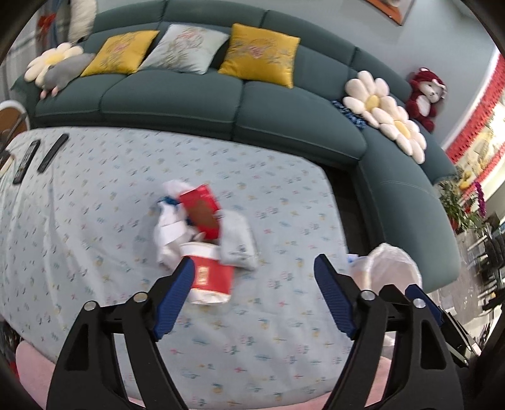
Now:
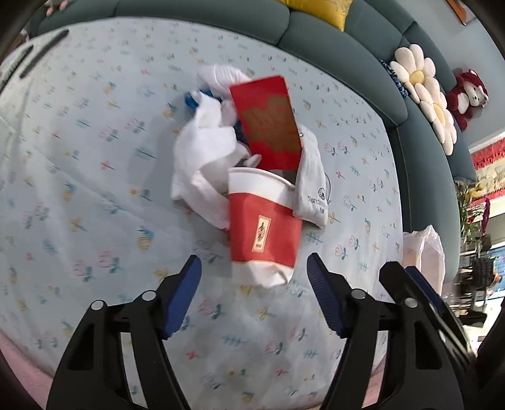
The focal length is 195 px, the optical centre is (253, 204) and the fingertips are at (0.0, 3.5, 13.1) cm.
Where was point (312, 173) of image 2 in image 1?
[231, 238]
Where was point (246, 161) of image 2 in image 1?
[195, 237]
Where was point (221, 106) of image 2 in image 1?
[176, 208]
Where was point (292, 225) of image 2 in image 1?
[224, 269]
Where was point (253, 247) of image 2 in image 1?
[197, 283]
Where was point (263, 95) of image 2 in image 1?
[197, 199]
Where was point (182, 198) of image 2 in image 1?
[163, 262]
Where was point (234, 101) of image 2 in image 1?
[183, 203]
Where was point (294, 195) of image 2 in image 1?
[220, 252]
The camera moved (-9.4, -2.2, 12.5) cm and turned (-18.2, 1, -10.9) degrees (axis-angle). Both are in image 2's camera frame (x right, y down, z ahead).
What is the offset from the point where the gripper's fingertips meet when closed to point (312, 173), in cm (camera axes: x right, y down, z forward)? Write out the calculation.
Match in image 1: (231, 238)
Lens distortion: small
Corrected for the turn = (231, 238) rotated by (18.2, -1, 10.9) degrees = (227, 171)
Shift in x = 227 - 312 = -85 px
Pixels from centre = 227 - 253 = -26 px
Depth = (focal length × move right - pixels from centre × move ahead) / shift = (195 × (-9.4) - (-26) × 12.5) / (-85) = (-1833 - (-325)) / (-85) = -1508 / (-85) = 17.7 cm
Right of the camera ≈ 5.6 cm
Down from the camera ≈ -3.0 cm
From the fingertips = (right, down, depth) - fingertips = (5.6, -3.0, 17.7) - (0.0, 3.5, 13.1) = (5.6, -6.5, 4.6) cm
Would the fingertips close on that exact spot? no
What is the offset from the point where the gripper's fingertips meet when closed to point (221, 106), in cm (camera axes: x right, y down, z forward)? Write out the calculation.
Match in image 1: (176, 208)
Lens distortion: too large to triangulate
Estimated depth ≈ 16.4 cm
Right of the camera ≈ -3.0 cm
Down from the camera ≈ -9.2 cm
From the fingertips = (right, down, depth) - fingertips = (-3.0, -9.2, 16.4) - (0.0, 3.5, 13.1) = (-3.0, -12.7, 3.3) cm
Would the fingertips close on that exact spot? no
